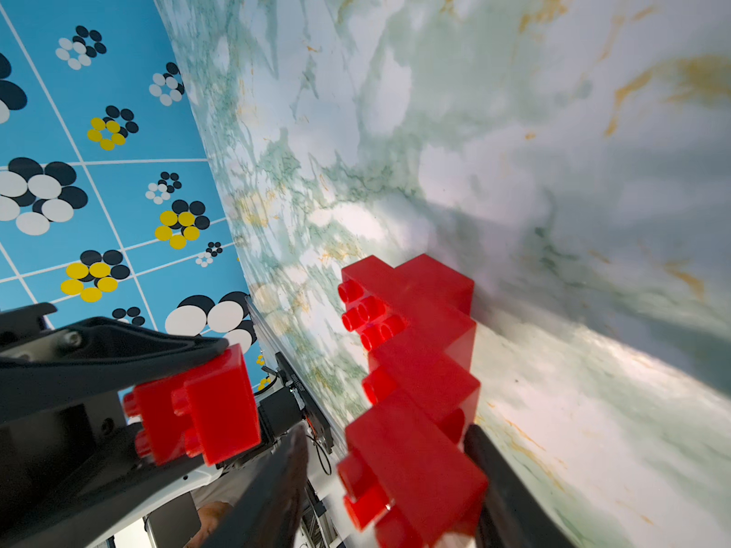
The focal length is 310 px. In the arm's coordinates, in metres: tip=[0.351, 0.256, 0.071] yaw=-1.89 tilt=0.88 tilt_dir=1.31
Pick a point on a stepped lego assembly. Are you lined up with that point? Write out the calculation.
Stepped lego assembly: pixel (404, 466)
Spot straight below the gripper: (493, 348)
Error right in the image ≈ 0.016 m (measured parallel to the ground, though from here the point appears left of the landing spot)
Error up in the image ≈ 0.017 m (measured parallel to the ground, though from here the point appears below the landing spot)
Image right, in the arm's axes = (cos(yaw), sin(yaw)) = (cos(-1.89), sin(-1.89)) = (-0.314, -0.949)
Image up, in the arm's axes = (-sin(yaw), cos(yaw)) = (0.949, -0.314)
Move = error right × image right + error up × image up = 0.016 × (-0.314, -0.949) + 0.017 × (0.949, -0.314) = (0.011, -0.021) m
Goal = tip + move = (0.351, 0.256) + (0.011, -0.021) = (0.362, 0.235) m
Distance to move = √(0.011² + (-0.021)²) = 0.024 m
Lined up (within 0.02 m)? 0.024 ≥ 0.02, so no
